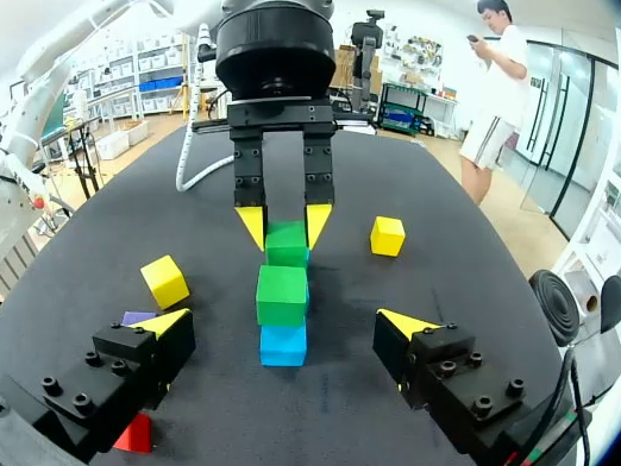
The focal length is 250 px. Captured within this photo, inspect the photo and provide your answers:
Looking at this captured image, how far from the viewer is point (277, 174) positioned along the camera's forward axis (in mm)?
396

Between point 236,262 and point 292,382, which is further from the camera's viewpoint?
point 236,262

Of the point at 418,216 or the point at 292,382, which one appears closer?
the point at 292,382

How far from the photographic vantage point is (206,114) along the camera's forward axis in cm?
349.0

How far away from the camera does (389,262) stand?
0.26 meters

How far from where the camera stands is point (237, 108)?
161mm

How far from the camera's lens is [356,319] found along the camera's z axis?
0.20 metres

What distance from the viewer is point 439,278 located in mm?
249

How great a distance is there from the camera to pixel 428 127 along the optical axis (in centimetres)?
382.2

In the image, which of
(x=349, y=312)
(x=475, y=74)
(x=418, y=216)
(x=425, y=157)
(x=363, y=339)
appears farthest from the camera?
(x=475, y=74)

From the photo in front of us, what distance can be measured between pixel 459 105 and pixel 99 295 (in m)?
5.33

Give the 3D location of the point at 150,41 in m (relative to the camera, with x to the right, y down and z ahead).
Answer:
(-2.716, -3.351, 2.724)

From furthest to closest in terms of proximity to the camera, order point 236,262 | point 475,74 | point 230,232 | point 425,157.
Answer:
point 475,74 → point 425,157 → point 230,232 → point 236,262

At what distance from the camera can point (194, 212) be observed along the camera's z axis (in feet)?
0.97

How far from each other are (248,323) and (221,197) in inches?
7.78

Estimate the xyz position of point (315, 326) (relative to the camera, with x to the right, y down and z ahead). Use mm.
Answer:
(5, 76, 196)

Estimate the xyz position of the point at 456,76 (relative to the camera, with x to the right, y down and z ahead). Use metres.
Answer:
(2.761, -2.834, 3.403)

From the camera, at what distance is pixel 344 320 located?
20.3 cm

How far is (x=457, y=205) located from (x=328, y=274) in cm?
29.3

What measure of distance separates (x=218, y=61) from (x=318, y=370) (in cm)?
20.8

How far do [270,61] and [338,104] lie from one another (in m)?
3.61

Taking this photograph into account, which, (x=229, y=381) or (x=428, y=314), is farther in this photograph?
(x=428, y=314)

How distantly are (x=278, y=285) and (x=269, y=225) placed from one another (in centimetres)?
6.2
